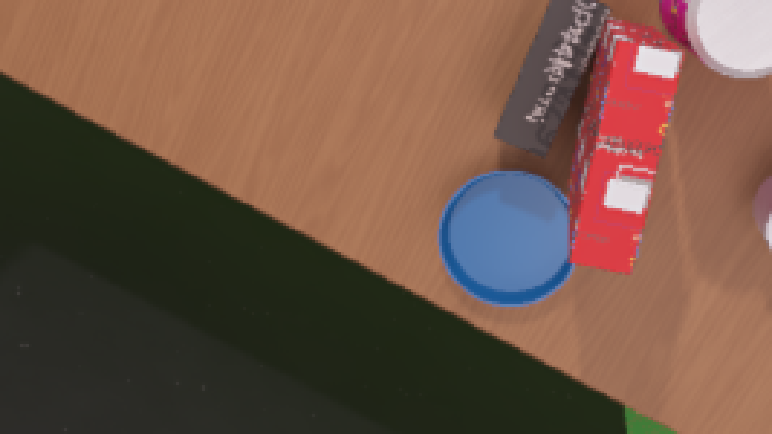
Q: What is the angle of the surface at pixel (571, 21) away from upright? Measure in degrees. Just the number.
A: 90
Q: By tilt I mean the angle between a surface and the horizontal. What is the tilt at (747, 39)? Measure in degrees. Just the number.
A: 0
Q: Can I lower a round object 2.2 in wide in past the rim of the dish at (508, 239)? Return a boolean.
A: true
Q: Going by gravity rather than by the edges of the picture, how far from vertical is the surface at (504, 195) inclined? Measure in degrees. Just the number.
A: 90
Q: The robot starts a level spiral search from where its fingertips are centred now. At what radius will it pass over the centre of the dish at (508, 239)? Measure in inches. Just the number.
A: 4.5
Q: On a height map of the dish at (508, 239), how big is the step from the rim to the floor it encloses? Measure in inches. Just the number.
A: 0.5
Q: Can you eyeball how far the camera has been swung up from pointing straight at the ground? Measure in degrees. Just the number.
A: 19
